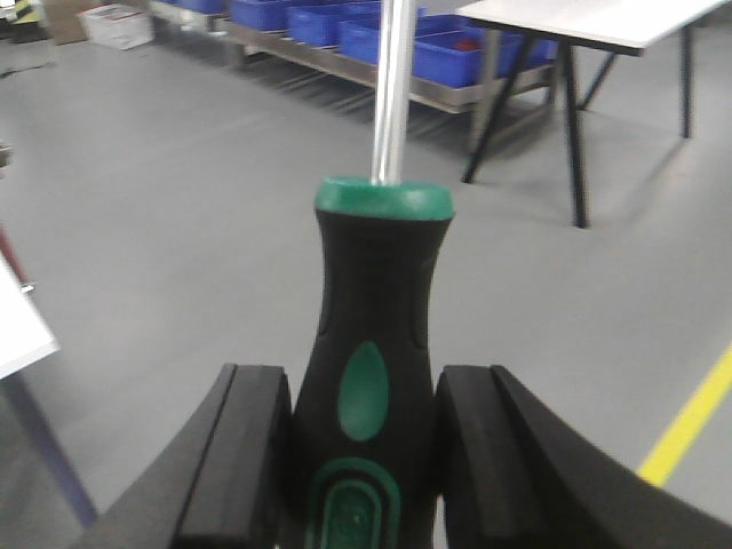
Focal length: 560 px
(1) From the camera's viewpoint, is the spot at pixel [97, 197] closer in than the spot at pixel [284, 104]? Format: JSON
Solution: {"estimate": true}
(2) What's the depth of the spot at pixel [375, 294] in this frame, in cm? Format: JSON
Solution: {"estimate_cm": 10}
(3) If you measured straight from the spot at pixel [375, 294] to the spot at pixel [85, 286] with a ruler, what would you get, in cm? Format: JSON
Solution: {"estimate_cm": 216}
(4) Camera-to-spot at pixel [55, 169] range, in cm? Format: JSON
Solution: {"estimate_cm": 274}
